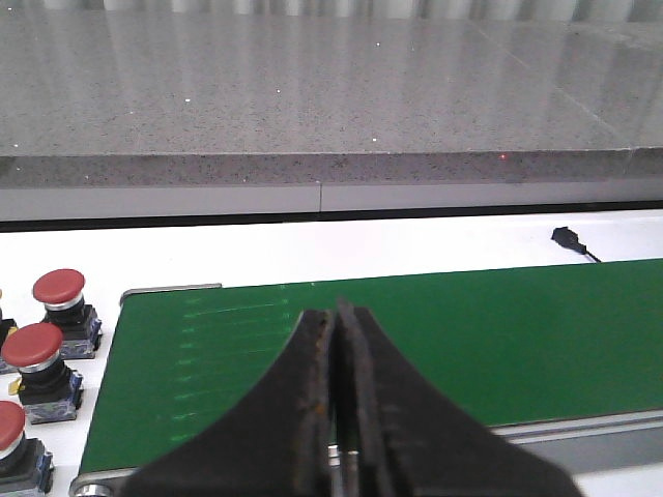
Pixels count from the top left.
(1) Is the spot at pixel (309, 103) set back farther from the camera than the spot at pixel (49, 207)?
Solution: Yes
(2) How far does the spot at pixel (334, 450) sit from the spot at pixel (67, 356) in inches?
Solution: 16.1 inches
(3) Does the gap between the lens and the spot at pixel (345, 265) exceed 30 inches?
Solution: No
